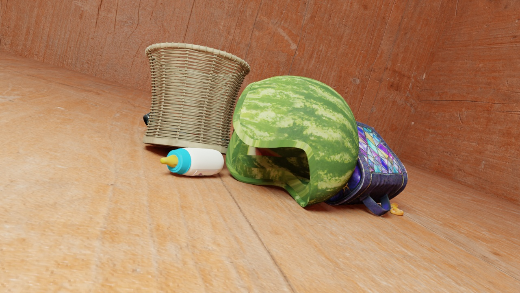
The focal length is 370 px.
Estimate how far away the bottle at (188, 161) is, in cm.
67.4
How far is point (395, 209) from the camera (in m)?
0.940
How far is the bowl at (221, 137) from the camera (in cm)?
118.7
